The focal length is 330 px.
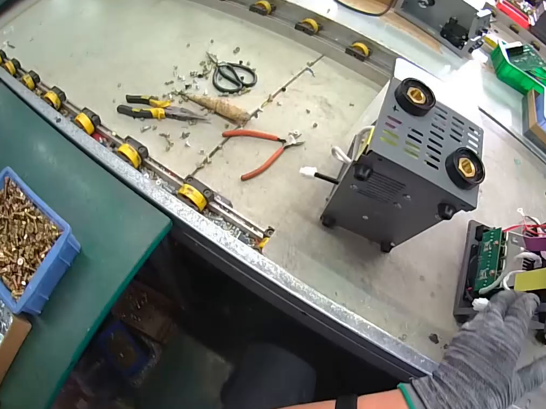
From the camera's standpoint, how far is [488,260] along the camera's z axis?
1.281 feet

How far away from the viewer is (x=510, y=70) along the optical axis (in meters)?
0.718

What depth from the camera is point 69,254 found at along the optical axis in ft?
1.218

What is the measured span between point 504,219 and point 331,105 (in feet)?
1.404

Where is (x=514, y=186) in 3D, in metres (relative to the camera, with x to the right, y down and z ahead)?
(0.501, -0.054, 0.562)

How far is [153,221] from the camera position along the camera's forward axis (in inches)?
17.02

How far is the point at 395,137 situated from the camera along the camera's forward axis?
27.2 cm

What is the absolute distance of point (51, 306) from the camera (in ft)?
1.176

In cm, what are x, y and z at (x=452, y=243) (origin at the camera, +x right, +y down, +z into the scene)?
(28.4, 5.7, 46.9)

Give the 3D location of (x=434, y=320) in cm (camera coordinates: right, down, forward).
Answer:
(22.8, 16.3, 40.9)

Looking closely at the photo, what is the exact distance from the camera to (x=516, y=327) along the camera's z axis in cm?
22.2

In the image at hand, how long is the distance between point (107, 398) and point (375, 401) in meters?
0.929

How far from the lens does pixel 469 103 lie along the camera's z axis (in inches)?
27.08

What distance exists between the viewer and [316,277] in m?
0.427

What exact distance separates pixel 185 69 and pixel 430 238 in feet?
2.032
